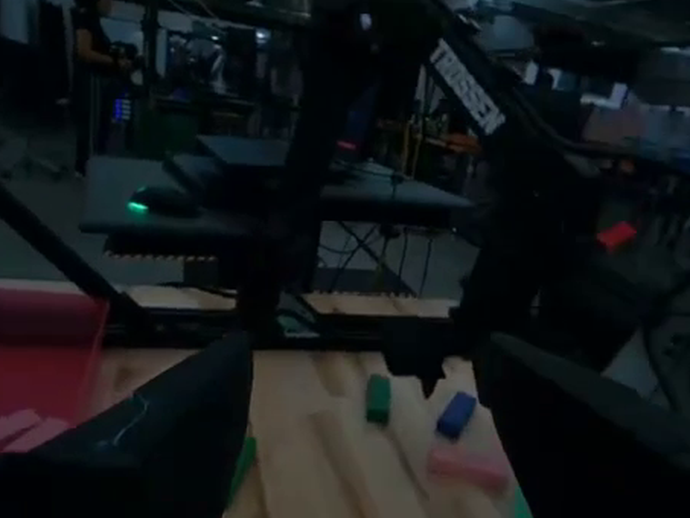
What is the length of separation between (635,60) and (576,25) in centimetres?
66.0

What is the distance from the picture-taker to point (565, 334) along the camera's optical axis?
37.8cm

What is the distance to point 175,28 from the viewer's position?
3.829 metres

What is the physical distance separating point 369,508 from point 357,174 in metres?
0.792

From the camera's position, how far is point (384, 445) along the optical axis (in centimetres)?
50.1

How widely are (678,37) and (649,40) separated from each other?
0.237 meters

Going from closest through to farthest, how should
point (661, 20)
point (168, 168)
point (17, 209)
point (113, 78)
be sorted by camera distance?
point (17, 209)
point (168, 168)
point (113, 78)
point (661, 20)

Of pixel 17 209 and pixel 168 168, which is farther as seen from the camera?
pixel 168 168

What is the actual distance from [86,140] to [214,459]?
4.321 meters

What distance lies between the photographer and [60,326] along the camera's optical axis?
531mm

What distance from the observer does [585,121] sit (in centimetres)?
508.0

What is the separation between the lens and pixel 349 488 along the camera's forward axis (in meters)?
0.436

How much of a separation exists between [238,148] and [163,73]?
326.7cm

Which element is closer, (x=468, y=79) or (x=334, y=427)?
(x=468, y=79)

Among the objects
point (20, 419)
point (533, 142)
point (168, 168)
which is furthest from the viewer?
point (168, 168)

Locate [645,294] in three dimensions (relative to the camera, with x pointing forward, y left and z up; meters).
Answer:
(0.368, -0.218, -0.026)

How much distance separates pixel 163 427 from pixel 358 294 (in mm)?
779

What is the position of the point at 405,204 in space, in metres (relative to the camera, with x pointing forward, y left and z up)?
(1.010, -0.121, 0.109)

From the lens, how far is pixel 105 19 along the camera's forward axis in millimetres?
3826

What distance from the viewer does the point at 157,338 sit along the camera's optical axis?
592 mm

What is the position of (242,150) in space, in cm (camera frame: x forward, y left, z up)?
(104.1, 21.8, 23.0)

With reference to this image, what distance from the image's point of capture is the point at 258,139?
1.197 m

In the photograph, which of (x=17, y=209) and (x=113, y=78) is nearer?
(x=17, y=209)
